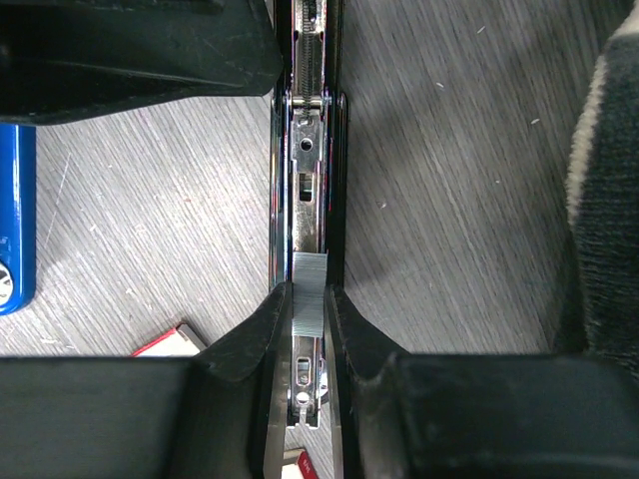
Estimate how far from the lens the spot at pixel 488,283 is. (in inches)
7.2
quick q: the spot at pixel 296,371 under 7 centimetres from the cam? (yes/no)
No
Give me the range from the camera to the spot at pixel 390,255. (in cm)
18.2
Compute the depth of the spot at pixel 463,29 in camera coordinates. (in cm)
15.3
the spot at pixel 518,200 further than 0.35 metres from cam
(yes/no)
No
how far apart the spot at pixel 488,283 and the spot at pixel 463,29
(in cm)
11.0
